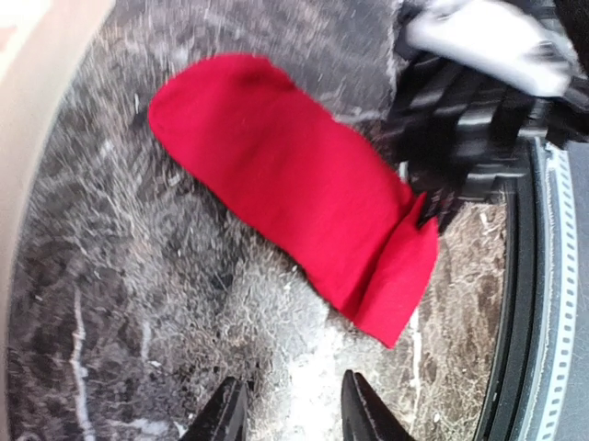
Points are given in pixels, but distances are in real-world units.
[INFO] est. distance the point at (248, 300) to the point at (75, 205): 3.7 inches
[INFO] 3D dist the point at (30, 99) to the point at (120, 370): 5.2 inches
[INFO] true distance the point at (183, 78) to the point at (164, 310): 4.5 inches
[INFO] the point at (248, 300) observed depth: 5.4 inches
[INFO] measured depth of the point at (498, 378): 6.4 inches
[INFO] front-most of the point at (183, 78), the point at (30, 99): the point at (30, 99)
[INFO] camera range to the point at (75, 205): 5.0 inches
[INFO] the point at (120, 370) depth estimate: 4.5 inches
